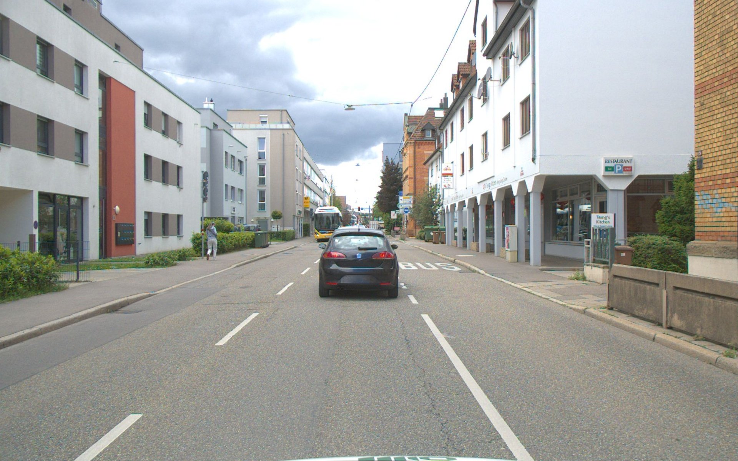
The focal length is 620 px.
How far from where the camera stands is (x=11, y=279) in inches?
496

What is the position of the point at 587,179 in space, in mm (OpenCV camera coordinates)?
(8387, -1760, 24464)

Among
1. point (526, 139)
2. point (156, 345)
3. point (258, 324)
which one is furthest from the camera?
point (526, 139)

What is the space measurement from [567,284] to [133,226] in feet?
78.4

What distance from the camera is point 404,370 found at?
6.67m

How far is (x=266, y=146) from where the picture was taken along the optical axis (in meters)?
69.5

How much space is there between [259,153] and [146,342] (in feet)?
206

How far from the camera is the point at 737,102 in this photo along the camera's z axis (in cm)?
1022

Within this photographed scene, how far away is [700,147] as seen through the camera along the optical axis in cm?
1135

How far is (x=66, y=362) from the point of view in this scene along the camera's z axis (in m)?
7.31

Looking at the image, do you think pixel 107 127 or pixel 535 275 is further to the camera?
pixel 107 127

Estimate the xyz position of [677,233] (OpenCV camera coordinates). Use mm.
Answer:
(8392, 174, 17215)

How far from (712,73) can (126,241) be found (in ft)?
90.2

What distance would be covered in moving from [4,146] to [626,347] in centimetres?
2024

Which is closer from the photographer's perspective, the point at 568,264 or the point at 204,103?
the point at 568,264

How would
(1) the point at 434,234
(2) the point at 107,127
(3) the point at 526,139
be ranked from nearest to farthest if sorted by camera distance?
(3) the point at 526,139, (2) the point at 107,127, (1) the point at 434,234

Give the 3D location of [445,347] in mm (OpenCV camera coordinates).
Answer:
(900, 1469, 7956)

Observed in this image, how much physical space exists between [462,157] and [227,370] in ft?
116

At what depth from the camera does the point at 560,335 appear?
8846 mm

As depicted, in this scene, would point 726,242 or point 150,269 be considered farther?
point 150,269

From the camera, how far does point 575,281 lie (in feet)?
53.2

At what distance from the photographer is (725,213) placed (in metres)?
10.6

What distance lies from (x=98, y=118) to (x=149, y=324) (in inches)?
818
